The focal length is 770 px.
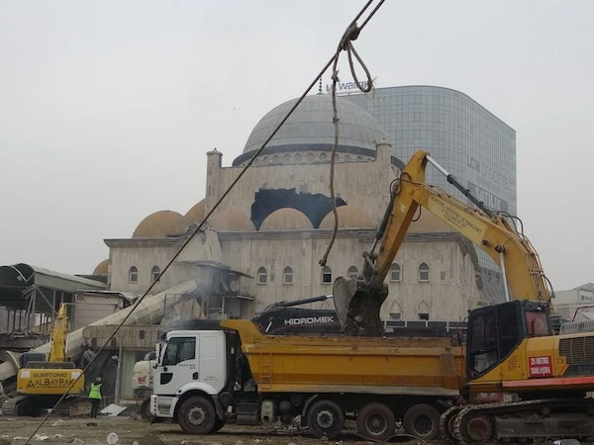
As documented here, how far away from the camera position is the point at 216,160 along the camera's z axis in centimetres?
5657

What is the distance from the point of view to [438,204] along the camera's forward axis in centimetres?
1834

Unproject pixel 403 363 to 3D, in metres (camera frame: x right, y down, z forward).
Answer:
(2.23, 2.96, 16.12)

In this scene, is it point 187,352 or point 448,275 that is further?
point 448,275

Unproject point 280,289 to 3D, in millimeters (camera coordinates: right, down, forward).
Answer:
(-1037, 4234, 48551)

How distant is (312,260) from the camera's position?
4863 cm

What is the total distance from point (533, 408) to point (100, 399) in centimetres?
1518

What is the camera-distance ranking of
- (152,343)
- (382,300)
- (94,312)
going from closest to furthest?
(382,300)
(152,343)
(94,312)

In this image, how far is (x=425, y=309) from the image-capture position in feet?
150

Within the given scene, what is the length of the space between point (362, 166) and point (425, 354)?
38705 mm

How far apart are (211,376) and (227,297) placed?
29050mm

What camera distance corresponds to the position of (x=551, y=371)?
13.4m

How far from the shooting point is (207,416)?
1687 centimetres

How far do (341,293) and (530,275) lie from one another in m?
4.90

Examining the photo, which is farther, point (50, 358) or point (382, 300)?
point (50, 358)

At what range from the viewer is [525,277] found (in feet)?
52.8

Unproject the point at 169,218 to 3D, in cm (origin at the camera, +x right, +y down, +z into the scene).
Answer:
(-917, -32, 5506)

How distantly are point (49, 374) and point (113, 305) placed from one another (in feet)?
67.6

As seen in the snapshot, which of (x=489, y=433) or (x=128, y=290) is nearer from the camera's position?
(x=489, y=433)

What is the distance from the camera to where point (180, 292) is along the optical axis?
143 feet

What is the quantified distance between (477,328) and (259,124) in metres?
52.1

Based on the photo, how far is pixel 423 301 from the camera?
45.7 meters

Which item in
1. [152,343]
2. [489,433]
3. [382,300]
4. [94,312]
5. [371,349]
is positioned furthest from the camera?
[94,312]
